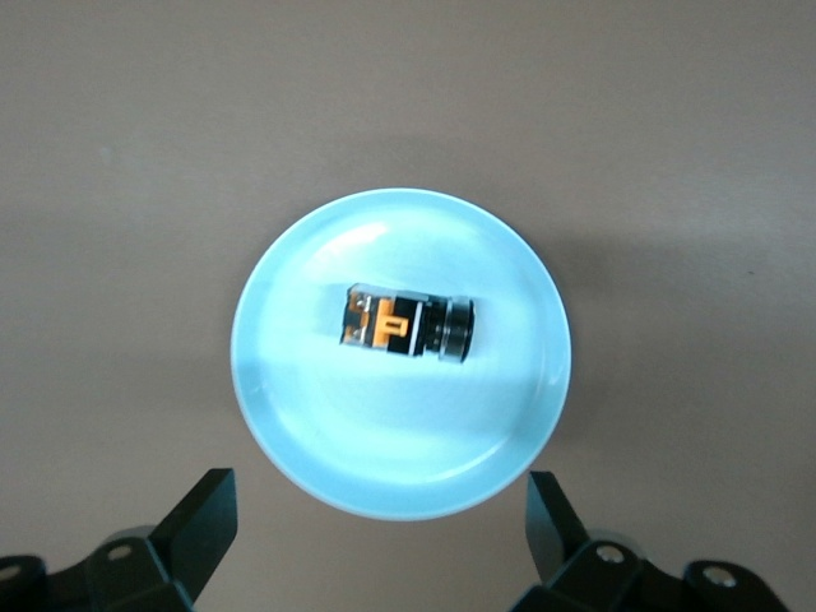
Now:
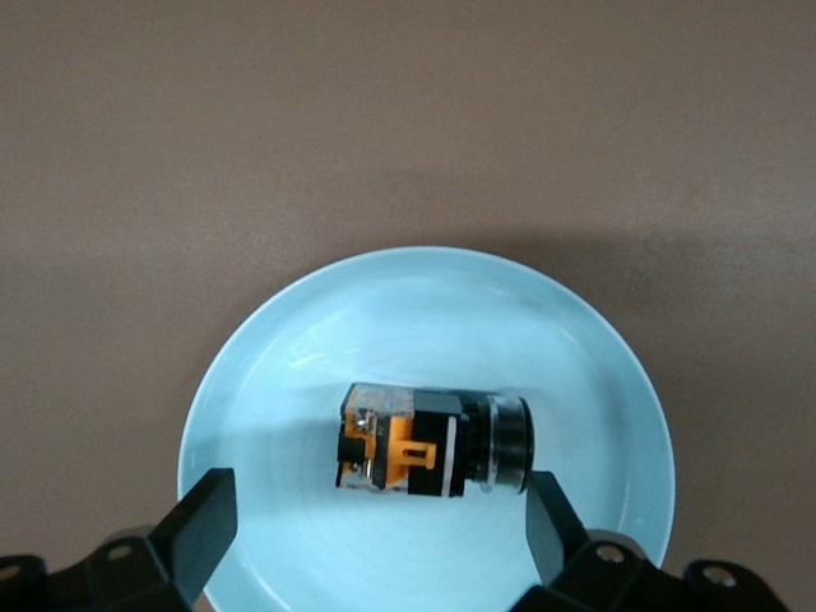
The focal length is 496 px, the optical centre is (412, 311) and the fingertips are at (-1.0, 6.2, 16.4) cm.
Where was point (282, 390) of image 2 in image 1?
[307, 284]
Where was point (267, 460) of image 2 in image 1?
[293, 329]
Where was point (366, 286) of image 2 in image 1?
[371, 215]
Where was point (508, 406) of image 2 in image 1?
[459, 303]
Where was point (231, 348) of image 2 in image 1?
[274, 250]
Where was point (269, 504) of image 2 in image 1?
[292, 360]
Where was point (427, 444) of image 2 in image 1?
[402, 319]
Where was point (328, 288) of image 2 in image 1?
[344, 214]
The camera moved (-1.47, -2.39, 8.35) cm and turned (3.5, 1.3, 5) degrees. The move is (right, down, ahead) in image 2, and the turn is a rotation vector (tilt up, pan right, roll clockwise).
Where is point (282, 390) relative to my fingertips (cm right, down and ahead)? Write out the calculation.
Same point in image 1: (307, 284)
Lens distortion: small
Without the rotation = (307, 284) rotated by (-3.5, -1.3, -5) degrees = (295, 324)
Shift in y = 324 - 390 = -66 px
Pixels from centre = 324 - 311 = 13 px
Depth = (focal length * move down - pixels from centre * move ahead) / shift = (496 * (-2.39) - 13 * 8.35) / (-66) = (-1185.44 - 108.55) / (-66) = -1293.99 / (-66) = 19.6 cm
Right of the camera = (x - centre x) * depth / focal length = (282 - 412) * 19.6 / 496 = -5.1 cm
Down from the camera = (y - centre y) * depth / focal length = (390 - 311) * 19.6 / 496 = 3.1 cm
Offset = (right, down, depth) - fingertips = (-5.1, 3.1, 19.6) - (-1.0, 6.2, 16.4) = (-4.1, -3.1, 3.2) cm
Between the fingers? no
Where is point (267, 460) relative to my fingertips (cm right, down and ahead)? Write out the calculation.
Same point in image 1: (293, 329)
Lens distortion: small
Without the rotation = (293, 329) rotated by (-3.5, -1.3, -5) degrees = (284, 371)
Shift in y = 371 - 460 = -89 px
Pixels from centre = 371 - 311 = 60 px
Depth = (focal length * move down - pixels from centre * move ahead) / shift = (496 * (-2.39) - 60 * 8.35) / (-89) = (-1185.44 - 501) / (-89) = -1686.44 / (-89) = 18.9 cm
Right of the camera = (x - centre x) * depth / focal length = (267 - 412) * 18.9 / 496 = -5.5 cm
Down from the camera = (y - centre y) * depth / focal length = (460 - 311) * 18.9 / 496 = 5.7 cm
Offset = (right, down, depth) - fingertips = (-5.5, 5.7, 18.9) - (-1.0, 6.2, 16.4) = (-4.5, -0.5, 2.5) cm
Between the fingers? no
